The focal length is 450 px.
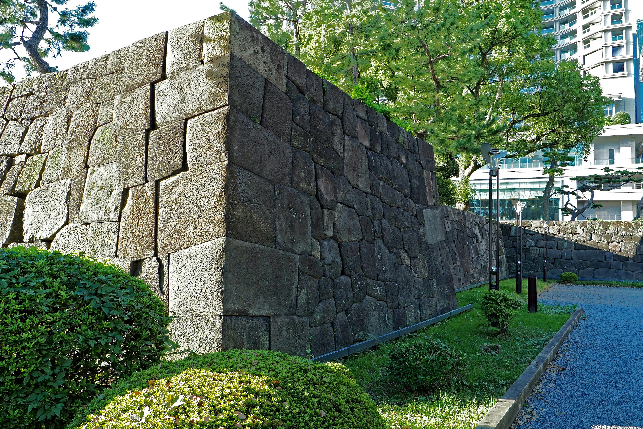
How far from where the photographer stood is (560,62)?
71.2 feet

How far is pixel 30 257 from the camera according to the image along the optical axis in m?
2.55

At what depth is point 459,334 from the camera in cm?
675

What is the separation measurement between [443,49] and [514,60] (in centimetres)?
565

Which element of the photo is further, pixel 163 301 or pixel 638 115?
pixel 638 115

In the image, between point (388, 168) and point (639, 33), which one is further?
point (639, 33)

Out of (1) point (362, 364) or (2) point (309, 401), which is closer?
(2) point (309, 401)

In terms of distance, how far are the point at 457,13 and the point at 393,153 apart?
384 inches

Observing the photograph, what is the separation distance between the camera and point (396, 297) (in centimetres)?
645

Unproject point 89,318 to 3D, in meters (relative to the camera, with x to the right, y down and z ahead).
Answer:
(-1.21, 0.54, 2.33)

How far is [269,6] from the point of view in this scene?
17812 millimetres

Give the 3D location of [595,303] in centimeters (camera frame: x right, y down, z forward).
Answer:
(738, 238, 1199)

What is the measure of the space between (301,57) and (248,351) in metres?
16.1

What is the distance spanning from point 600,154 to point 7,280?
4735 cm

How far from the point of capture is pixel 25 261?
250cm

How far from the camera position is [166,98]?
13.6ft

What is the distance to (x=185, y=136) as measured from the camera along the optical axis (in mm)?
3959

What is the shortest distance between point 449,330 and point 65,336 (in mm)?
5960

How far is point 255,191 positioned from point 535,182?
129ft

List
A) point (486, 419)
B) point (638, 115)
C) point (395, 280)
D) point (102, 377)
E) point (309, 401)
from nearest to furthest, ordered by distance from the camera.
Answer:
point (309, 401) → point (102, 377) → point (486, 419) → point (395, 280) → point (638, 115)

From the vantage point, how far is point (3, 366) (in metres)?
2.06

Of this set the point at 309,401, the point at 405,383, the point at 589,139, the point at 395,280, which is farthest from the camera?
the point at 589,139

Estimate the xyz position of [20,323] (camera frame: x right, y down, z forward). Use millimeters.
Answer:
(-1437, 519, 2129)
